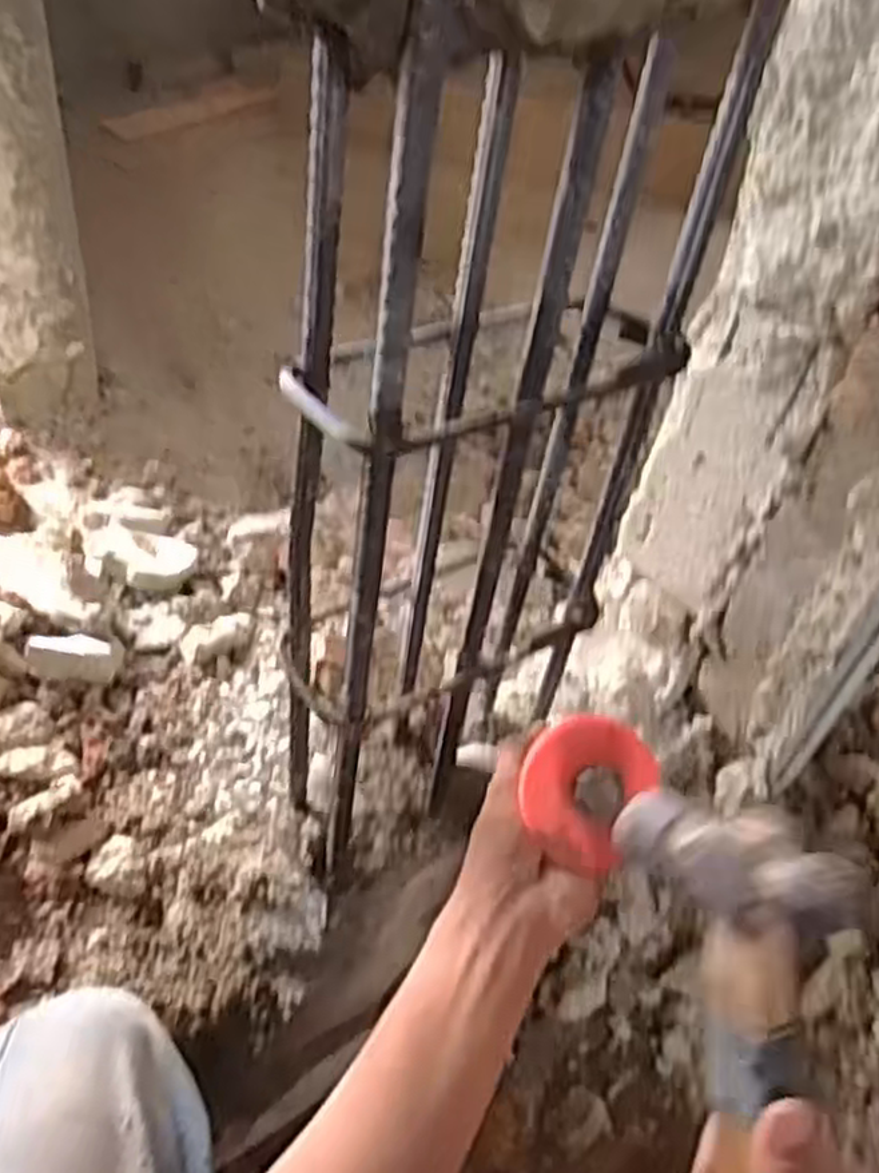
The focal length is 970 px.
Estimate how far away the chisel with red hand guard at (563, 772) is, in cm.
57.2
